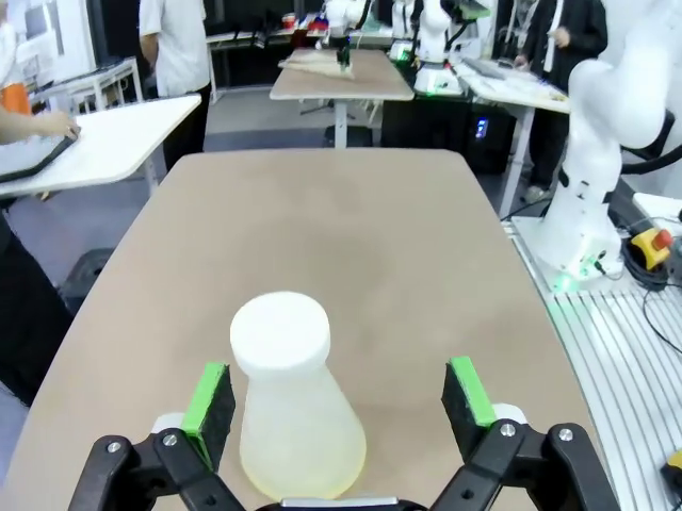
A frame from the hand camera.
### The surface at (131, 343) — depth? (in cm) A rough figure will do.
39

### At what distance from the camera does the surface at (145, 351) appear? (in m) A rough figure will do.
0.38

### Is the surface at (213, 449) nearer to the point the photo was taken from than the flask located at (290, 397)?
yes

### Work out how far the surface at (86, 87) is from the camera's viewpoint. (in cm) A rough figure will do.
279

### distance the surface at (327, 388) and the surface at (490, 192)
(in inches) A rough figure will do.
96

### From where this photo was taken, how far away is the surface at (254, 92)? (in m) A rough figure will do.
4.27

